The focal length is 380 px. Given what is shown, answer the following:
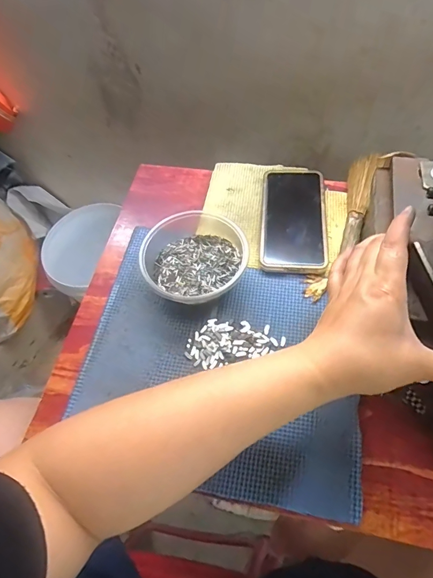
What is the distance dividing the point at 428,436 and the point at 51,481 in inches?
12.35

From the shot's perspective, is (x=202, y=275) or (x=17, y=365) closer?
(x=202, y=275)

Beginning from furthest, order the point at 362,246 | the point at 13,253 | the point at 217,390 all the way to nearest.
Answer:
the point at 13,253 → the point at 362,246 → the point at 217,390

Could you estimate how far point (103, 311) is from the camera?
0.426 metres

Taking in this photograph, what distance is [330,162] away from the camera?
0.660 metres

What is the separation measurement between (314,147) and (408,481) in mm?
524

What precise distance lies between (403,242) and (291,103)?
41.7 cm

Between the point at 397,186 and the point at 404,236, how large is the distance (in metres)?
0.124

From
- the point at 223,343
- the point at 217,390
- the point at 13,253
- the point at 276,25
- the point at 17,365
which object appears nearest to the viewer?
the point at 217,390

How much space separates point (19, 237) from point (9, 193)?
0.118 m

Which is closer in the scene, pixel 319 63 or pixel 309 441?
pixel 309 441

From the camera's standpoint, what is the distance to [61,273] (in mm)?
1082

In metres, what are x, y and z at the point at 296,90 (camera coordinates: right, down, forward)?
(0.125, -0.310, 0.582)

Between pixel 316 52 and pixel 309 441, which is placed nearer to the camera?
pixel 309 441

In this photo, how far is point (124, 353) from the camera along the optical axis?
1.304ft

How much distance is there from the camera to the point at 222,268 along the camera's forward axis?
406 millimetres

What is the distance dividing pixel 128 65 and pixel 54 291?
2.123 feet

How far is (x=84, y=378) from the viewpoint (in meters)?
0.391

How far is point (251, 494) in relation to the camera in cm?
32.4

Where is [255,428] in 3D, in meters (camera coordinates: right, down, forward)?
(0.028, 0.100, 0.271)

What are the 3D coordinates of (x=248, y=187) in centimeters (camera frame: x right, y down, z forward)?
(4.3, -13.8, 50.8)

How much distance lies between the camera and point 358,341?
10.43 inches

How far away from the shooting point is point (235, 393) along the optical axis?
266mm
